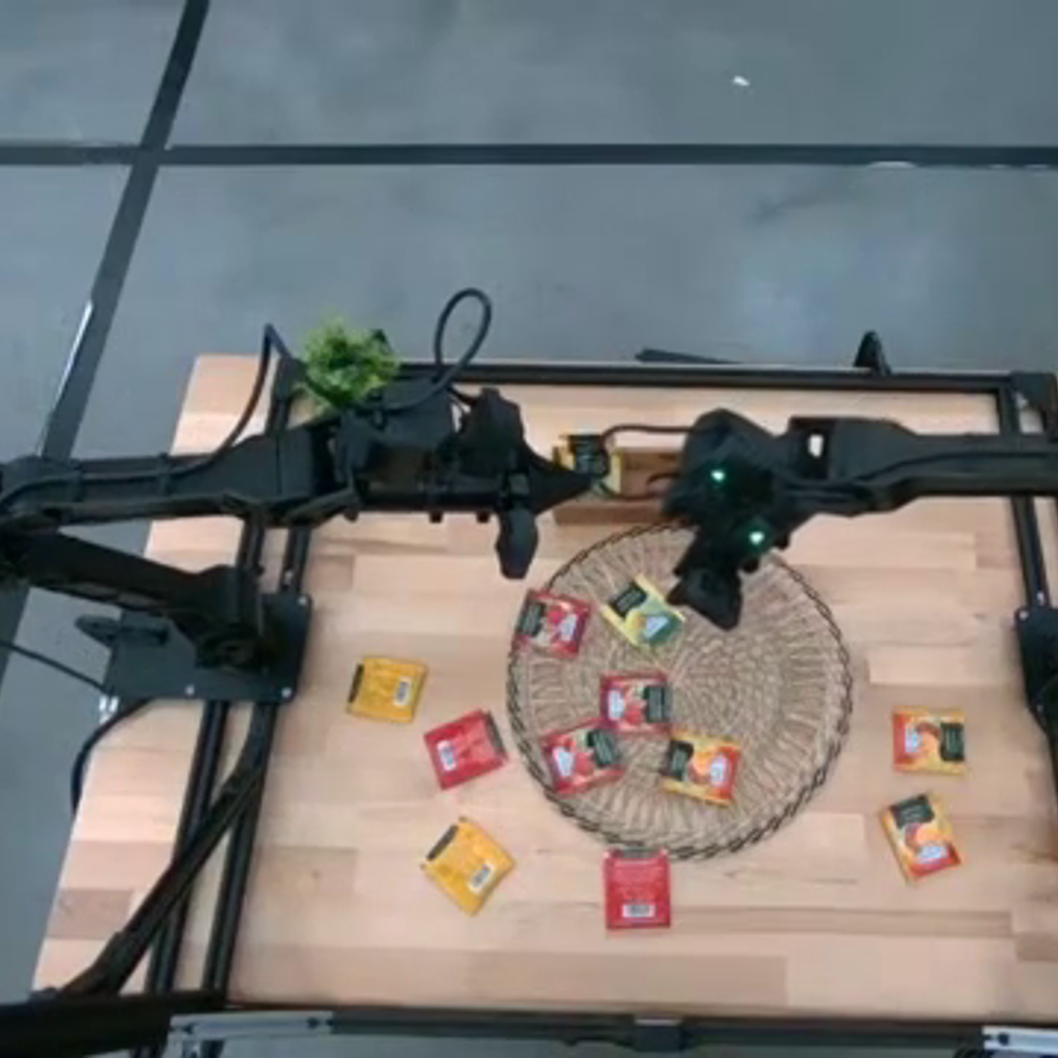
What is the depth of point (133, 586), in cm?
82.4
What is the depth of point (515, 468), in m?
0.832
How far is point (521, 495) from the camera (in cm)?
78.9
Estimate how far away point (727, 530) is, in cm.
84.4
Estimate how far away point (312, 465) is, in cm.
72.9
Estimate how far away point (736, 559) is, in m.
0.866
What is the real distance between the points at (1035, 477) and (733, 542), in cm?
26.9
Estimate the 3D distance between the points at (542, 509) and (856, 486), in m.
0.276
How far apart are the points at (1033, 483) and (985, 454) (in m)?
0.040
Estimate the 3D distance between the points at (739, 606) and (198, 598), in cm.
51.0
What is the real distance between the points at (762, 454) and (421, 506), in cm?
28.6
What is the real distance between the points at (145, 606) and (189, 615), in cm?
4.5
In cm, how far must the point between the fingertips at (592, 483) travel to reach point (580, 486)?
1.8
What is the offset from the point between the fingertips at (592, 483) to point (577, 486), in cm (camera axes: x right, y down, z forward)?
-1.2, 0.3, -1.7
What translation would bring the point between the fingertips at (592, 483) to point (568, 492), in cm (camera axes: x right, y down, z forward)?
-2.0, 0.9, -1.8
